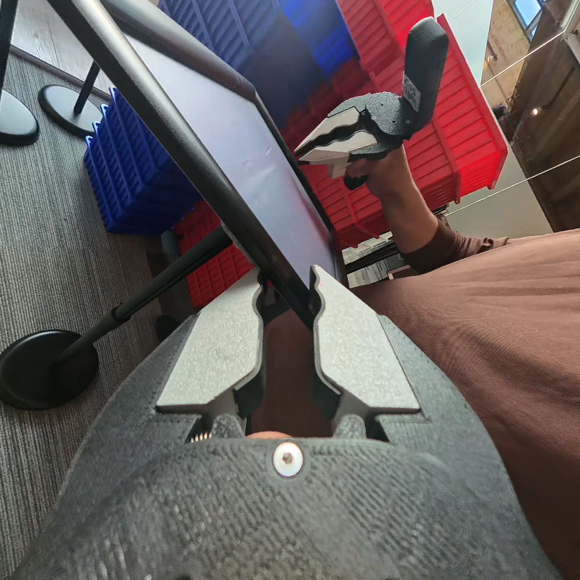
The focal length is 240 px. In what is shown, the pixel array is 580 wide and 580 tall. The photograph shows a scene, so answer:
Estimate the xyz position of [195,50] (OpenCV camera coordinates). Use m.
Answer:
(-0.065, -0.166, 0.169)

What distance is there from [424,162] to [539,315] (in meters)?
0.57

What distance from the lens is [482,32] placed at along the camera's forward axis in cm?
166.1

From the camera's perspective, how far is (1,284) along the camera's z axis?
77.1cm

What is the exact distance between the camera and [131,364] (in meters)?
0.97

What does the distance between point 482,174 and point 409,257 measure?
0.40m

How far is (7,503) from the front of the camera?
64.2 cm

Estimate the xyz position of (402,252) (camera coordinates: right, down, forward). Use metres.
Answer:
(0.242, -0.080, 0.524)

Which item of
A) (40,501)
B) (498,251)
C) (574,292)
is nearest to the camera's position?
(574,292)

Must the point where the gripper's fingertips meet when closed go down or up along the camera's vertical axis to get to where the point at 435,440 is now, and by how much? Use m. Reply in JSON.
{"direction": "down", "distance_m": 0.050}

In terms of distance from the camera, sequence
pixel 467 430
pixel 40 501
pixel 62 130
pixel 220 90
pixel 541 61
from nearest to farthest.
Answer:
pixel 467 430, pixel 220 90, pixel 40 501, pixel 62 130, pixel 541 61

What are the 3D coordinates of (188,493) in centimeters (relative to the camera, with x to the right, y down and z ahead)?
(-1.9, 3.8, 4.5)

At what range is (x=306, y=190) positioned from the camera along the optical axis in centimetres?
33.0

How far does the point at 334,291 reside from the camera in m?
0.11

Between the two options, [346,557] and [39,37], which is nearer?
[346,557]

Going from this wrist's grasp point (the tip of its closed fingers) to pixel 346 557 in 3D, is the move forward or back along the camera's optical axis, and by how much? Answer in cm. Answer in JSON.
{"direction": "back", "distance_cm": 11.4}

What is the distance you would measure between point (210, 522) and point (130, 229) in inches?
51.64

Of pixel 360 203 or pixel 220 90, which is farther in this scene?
pixel 360 203

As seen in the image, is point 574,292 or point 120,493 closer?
point 120,493

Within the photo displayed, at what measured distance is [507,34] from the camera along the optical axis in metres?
4.95

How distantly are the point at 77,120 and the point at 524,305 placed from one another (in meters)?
1.68

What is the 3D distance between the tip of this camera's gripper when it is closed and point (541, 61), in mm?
4181

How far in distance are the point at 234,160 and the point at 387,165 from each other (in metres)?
0.30

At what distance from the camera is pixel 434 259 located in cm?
49.7

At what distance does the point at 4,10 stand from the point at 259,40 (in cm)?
76.3

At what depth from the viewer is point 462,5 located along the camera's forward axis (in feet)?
4.79

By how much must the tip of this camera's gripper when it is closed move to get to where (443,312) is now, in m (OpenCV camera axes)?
(0.190, 0.043, 0.148)
